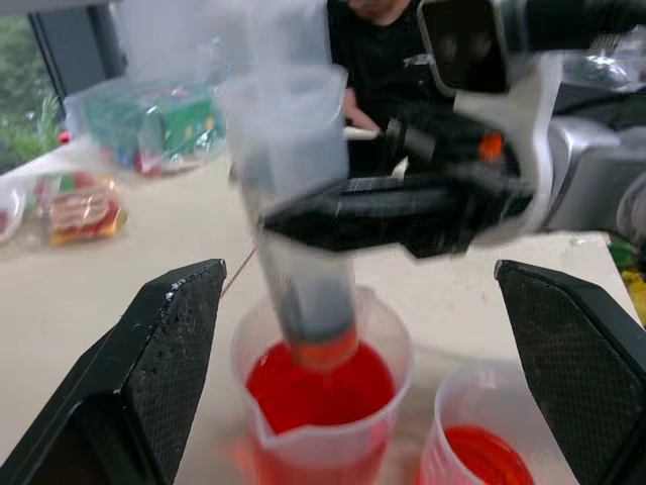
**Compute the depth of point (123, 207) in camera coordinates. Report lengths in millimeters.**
about 437 mm

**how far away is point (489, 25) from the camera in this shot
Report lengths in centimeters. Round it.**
about 14 cm

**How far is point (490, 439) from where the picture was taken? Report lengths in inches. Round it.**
about 9 in

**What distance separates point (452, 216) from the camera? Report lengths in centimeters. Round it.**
about 14 cm

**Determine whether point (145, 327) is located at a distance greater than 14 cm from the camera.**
no

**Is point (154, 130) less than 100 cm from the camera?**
yes

